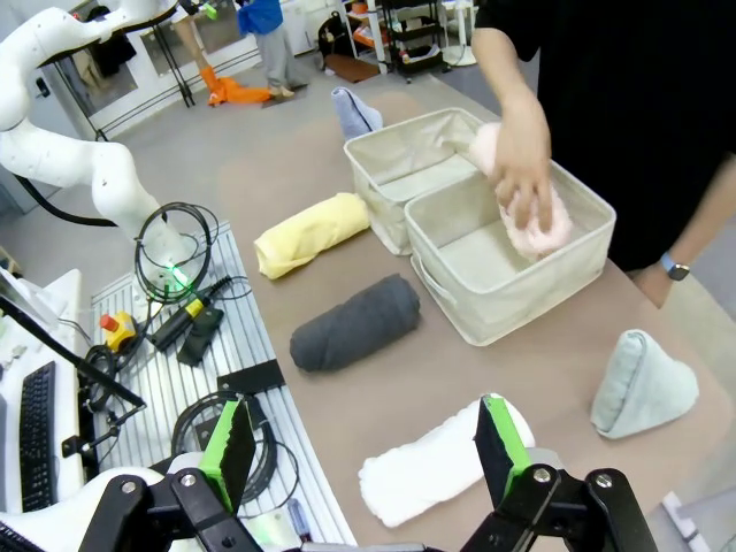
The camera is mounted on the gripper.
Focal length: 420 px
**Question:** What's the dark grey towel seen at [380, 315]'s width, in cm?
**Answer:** Around 8.7cm.

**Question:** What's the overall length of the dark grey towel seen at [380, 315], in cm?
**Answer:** Around 21.0cm.

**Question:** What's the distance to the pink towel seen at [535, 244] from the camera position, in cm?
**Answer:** Around 59.6cm.

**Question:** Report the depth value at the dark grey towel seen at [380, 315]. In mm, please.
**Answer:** Around 618mm.

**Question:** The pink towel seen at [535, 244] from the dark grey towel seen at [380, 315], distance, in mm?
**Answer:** Around 259mm.

